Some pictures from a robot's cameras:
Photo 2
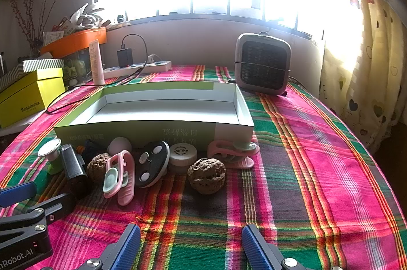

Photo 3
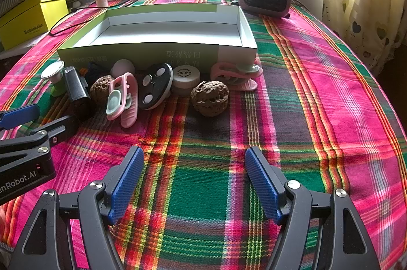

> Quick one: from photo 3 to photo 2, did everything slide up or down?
Down
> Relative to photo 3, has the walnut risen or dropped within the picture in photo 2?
Dropped
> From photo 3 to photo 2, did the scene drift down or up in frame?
Down
